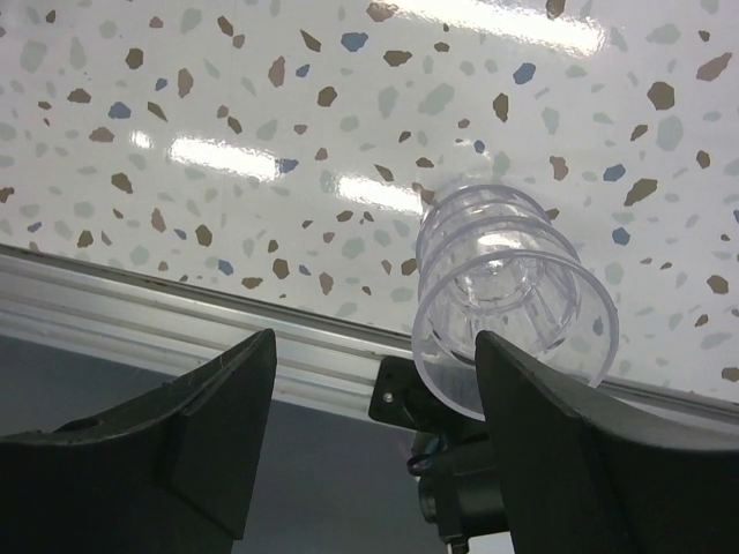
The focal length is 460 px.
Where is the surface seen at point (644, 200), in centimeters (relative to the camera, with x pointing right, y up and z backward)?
(20.2, 6.4, -34.2)

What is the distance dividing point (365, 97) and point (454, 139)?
72 mm

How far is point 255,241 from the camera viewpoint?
0.384m

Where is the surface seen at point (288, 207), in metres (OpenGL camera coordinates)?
(-0.073, 0.062, -0.369)

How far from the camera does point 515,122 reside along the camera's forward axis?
1.076ft

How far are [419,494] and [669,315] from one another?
0.837ft

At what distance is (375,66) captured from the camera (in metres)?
0.321

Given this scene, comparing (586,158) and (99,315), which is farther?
(99,315)

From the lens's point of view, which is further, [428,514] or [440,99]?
[440,99]

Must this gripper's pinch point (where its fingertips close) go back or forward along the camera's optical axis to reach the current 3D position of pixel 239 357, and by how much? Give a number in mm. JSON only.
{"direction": "back", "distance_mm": 36}

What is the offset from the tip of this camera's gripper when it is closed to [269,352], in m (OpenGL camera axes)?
(-0.032, -0.003, 0.011)

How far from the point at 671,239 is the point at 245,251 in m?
0.345

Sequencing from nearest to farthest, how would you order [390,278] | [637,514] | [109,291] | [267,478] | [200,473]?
[637,514] → [200,473] → [390,278] → [109,291] → [267,478]

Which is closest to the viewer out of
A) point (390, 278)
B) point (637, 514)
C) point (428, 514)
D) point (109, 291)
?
point (637, 514)

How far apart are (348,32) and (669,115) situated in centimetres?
23.3

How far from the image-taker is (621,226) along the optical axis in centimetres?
35.2

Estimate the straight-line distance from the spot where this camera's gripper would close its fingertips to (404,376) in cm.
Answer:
27.6

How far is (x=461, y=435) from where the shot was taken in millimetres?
365

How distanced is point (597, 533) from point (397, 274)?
319mm

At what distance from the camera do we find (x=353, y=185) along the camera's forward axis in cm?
35.7

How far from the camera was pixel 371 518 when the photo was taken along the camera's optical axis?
49.9 centimetres

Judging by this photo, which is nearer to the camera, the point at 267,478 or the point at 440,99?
the point at 440,99

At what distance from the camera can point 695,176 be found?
13.06 inches

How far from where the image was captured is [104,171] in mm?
370

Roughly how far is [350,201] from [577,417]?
0.305m

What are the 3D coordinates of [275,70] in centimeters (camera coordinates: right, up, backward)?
(-7.5, 15.5, -32.8)

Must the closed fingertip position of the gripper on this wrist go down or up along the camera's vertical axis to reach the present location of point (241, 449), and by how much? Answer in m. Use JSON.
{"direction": "down", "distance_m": 0.023}
